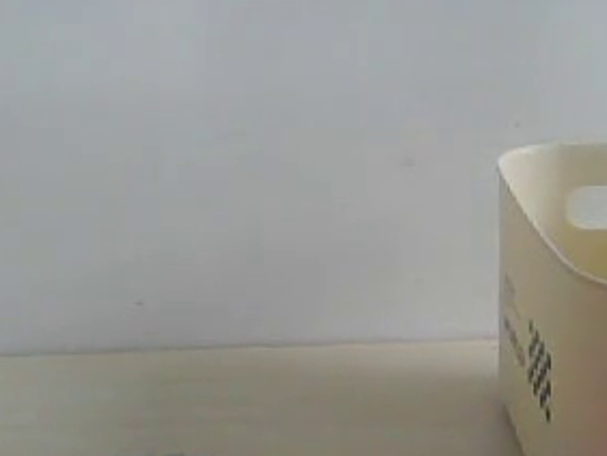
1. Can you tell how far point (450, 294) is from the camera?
Around 66.6 cm.
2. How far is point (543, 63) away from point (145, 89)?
My estimate is 22.1 cm.
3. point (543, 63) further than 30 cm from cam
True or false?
true
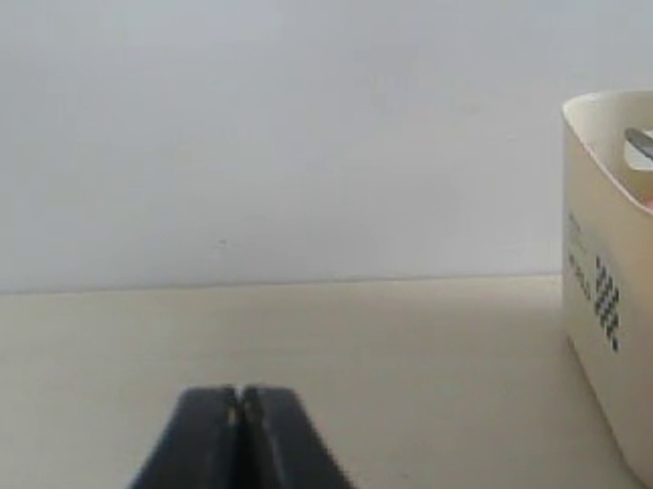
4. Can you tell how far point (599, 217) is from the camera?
Around 52.0 cm.
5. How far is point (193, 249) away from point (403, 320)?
My estimate is 15.6 cm.
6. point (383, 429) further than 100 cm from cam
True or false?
false
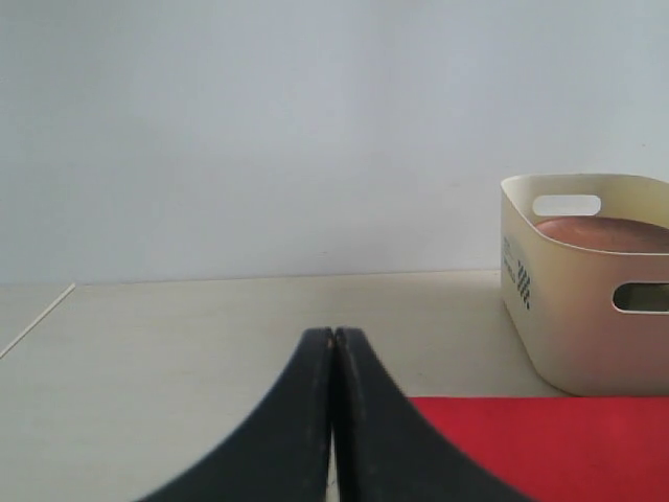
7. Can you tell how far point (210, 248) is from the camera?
Around 70.1 cm.
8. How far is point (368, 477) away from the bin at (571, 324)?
My estimate is 42.4 cm.
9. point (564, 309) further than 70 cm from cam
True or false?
false
